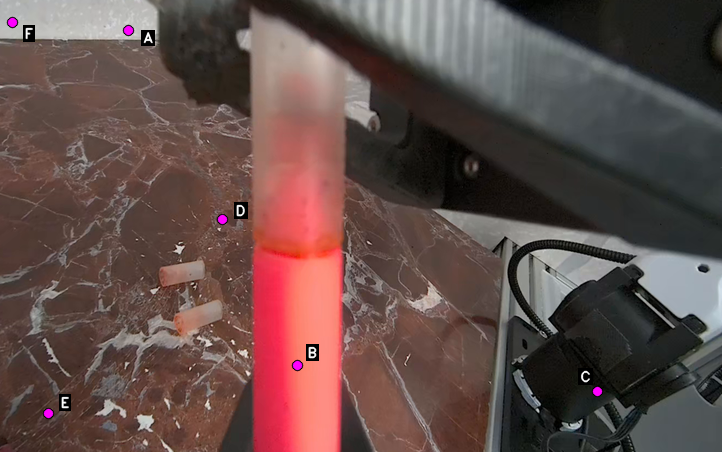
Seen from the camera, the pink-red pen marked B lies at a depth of 5.7cm.
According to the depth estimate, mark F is 42.4cm from the camera.
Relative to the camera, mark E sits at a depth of 19.8cm.
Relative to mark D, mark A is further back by 20.9cm.
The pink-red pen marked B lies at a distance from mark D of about 35.4cm.
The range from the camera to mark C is 37.7cm.
